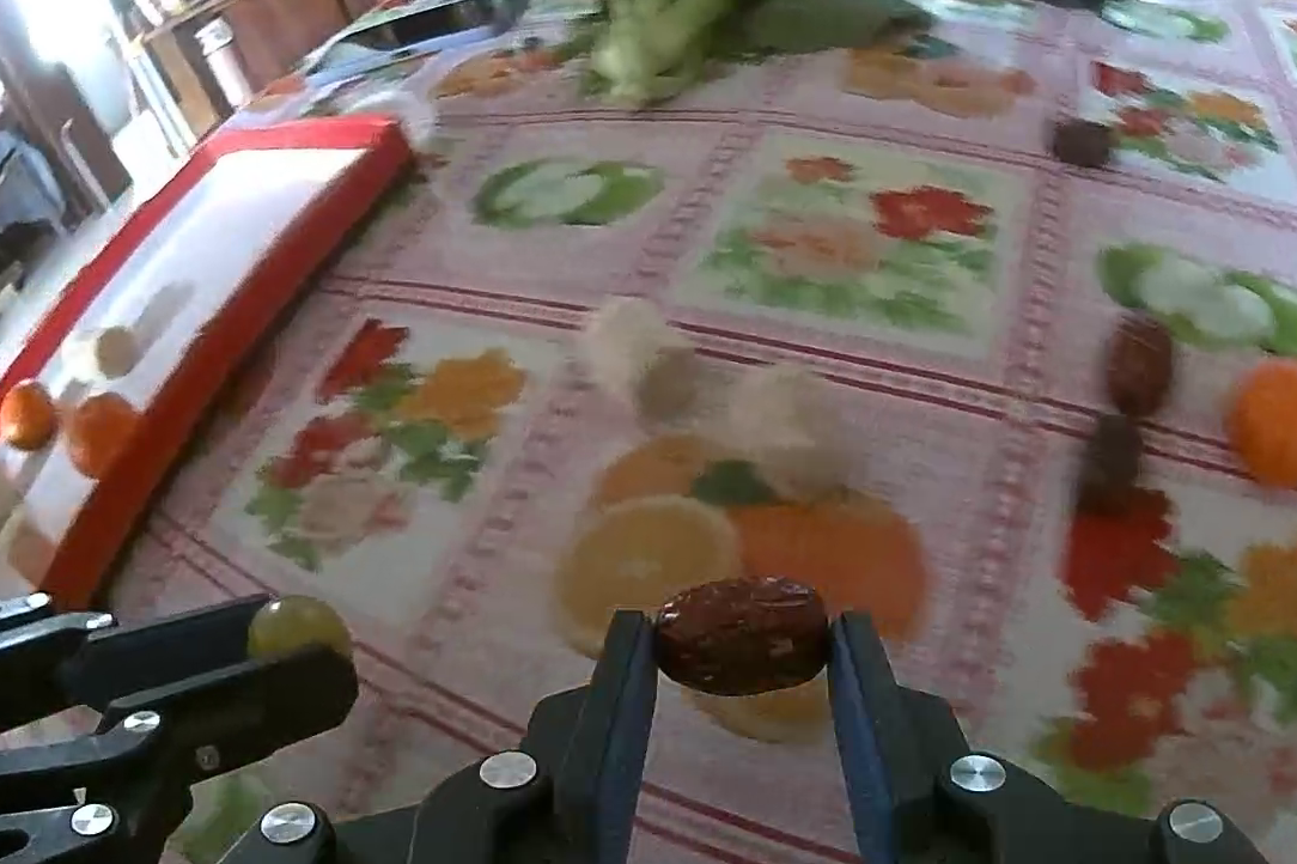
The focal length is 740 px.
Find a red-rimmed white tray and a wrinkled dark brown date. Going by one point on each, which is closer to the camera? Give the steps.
Red-rimmed white tray: pixel (223, 248), depth ≈ 30.9 cm
Wrinkled dark brown date: pixel (728, 637), depth ≈ 11.5 cm
Comparison: 11.5 < 30.9
Closer to the camera: wrinkled dark brown date
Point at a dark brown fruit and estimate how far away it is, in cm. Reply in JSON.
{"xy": [1140, 356], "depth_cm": 16.7}
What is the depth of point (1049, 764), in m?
0.132
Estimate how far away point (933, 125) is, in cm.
26.6
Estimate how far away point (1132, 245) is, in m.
0.213
